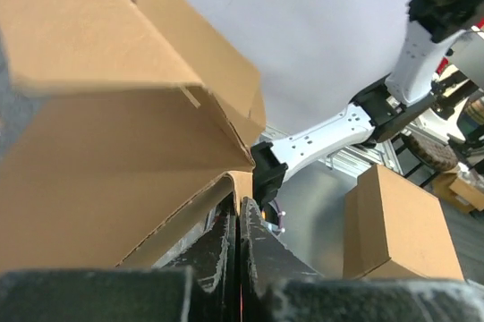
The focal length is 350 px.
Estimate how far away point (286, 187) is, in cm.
78.0
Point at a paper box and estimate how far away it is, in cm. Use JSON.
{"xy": [396, 235], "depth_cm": 63.2}
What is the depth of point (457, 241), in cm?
249.1
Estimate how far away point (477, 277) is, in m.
2.317
